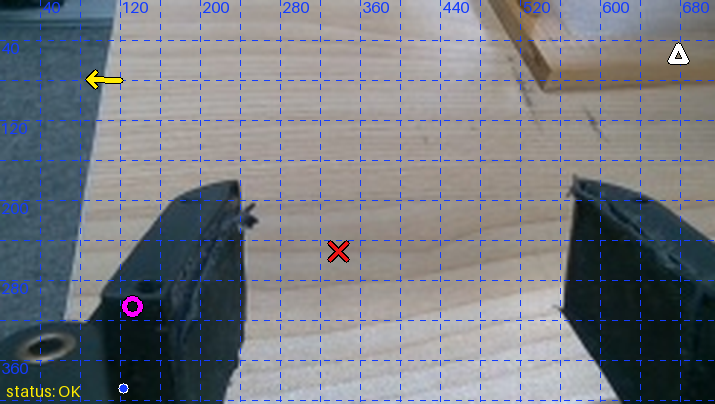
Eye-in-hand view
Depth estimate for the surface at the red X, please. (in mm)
Around 174 millimeters.
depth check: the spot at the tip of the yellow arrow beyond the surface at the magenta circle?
Yes.
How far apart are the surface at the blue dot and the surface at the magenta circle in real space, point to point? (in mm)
Around 10 millimeters.
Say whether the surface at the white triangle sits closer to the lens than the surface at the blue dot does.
No.
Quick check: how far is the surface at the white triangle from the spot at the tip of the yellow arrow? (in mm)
Around 1035 millimeters.
